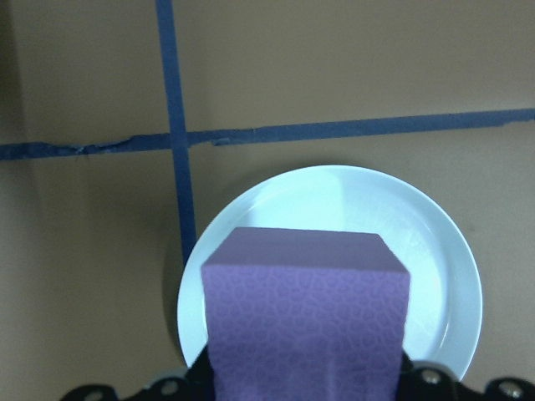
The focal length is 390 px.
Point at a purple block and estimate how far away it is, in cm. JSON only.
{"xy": [307, 305], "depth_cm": 10.9}
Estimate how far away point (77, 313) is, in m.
0.26
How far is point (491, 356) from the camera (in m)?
0.26
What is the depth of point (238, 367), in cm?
11.7
